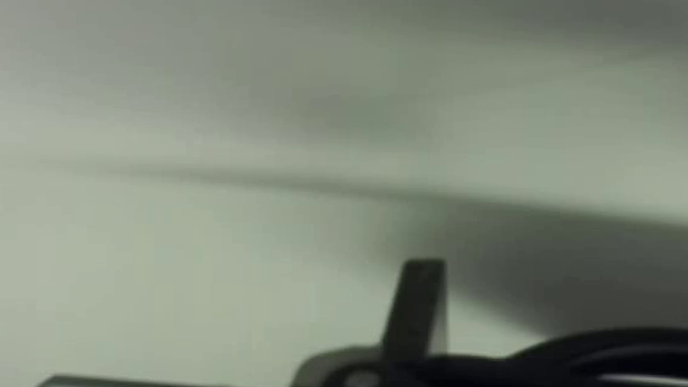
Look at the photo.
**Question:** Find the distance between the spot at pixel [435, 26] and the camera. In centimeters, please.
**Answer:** about 18.1 centimeters

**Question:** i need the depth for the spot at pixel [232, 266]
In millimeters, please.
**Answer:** about 203 millimeters

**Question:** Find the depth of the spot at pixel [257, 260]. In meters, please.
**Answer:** about 0.202 meters

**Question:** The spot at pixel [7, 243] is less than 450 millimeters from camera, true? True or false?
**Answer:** true

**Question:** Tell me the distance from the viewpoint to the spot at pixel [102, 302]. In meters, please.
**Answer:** about 0.207 meters

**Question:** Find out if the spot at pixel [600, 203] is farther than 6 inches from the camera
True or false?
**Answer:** true

